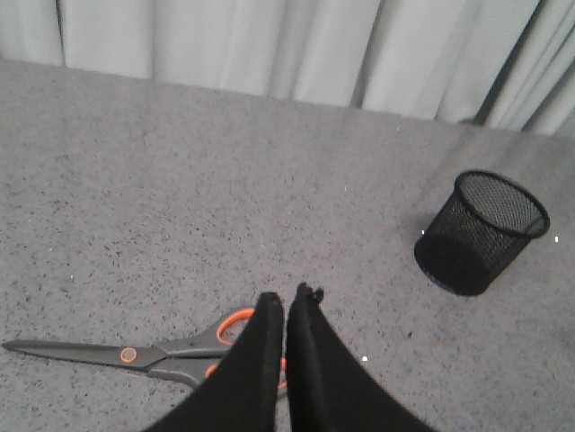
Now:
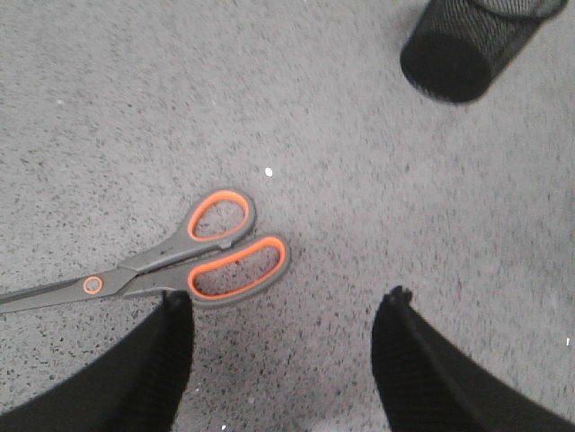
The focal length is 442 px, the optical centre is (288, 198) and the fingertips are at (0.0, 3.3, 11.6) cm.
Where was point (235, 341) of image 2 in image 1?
out of view
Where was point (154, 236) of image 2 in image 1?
[186, 331]
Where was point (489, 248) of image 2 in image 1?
[475, 425]
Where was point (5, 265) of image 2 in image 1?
[64, 320]
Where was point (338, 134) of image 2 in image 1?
[355, 291]
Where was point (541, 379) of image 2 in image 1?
out of view
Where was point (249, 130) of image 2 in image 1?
[283, 269]
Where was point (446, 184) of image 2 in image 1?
[442, 358]
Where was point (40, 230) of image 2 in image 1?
[100, 302]
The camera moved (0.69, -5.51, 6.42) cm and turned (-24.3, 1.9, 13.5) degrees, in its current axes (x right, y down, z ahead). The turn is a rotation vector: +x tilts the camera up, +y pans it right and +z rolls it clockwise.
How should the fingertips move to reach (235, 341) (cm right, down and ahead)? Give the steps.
Match in image 1: out of view, so can't triangulate
Depth ≈ 27.3 cm
Right of the camera = (x - centre x) × depth / focal length = (235 - 288) × 27.3 / 442 = -3.3 cm
Down from the camera = (y - centre y) × depth / focal length = (341 - 198) × 27.3 / 442 = 8.8 cm
From the fingertips = (right, down, depth) - fingertips = (-3.3, 8.8, 27.3) - (0.0, 3.3, 11.6) = (-3.3, 5.5, 15.7) cm
Would closing now pinch that exact spot? no
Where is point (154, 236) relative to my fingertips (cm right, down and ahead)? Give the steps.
Match in image 1: (186, 331)
Lens distortion: small
Corrected for the turn = (186, 331) rotated by (24.3, -1.9, -13.5) degrees = (186, 162)
Shift in y = 162 - 236 = -74 px
Pixels from centre = 162 - 198 = -36 px
Depth = (focal length × move down - pixels from centre × move ahead) / shift = (442 × (-5.51) - (-36) × 6.42) / (-74) = (-2435.42 - (-231.12)) / (-74) = -2204.3 / (-74) = 29.8 cm
Right of the camera = (x - centre x) × depth / focal length = (154 - 288) × 29.8 / 442 = -9.0 cm
Down from the camera = (y - centre y) × depth / focal length = (236 - 198) × 29.8 / 442 = 2.6 cm
From the fingertips = (right, down, depth) - fingertips = (-9.0, 2.6, 29.8) - (0.0, 3.3, 11.6) = (-9.0, -0.7, 18.2) cm
Would closing now pinch that exact spot? no
